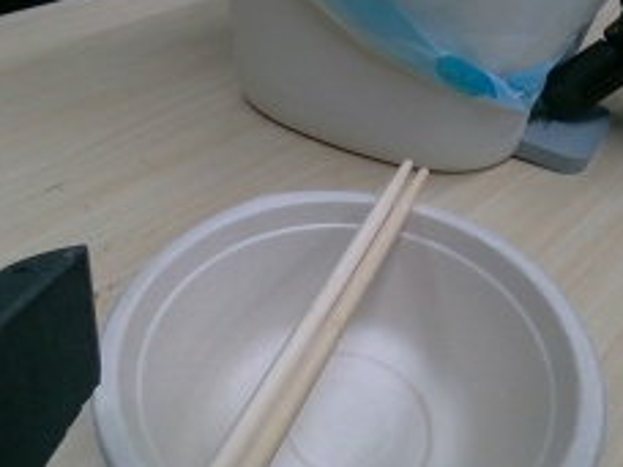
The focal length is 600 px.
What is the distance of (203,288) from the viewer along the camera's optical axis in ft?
0.632

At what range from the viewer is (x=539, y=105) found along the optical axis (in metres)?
0.321

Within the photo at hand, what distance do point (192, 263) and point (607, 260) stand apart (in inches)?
6.98

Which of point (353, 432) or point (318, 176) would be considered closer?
point (353, 432)

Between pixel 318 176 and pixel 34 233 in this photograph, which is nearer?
pixel 34 233

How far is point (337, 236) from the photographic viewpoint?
21.1 cm

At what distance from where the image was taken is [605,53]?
0.301 m

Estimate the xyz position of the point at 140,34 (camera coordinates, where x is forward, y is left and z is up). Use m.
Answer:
(0.447, 0.129, 0.151)

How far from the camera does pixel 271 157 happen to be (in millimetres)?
315

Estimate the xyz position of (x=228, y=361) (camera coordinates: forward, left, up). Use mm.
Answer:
(200, 28, -43)

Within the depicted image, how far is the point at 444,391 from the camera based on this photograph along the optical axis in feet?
0.644

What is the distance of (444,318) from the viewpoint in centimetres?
20.1

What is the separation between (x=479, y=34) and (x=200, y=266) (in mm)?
148

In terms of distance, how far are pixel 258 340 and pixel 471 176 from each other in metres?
0.152

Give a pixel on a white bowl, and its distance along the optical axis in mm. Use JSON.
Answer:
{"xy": [501, 353], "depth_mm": 182}

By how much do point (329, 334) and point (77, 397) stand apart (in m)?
0.079

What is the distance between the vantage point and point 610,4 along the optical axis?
50.1 cm

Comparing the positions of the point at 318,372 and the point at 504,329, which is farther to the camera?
the point at 504,329
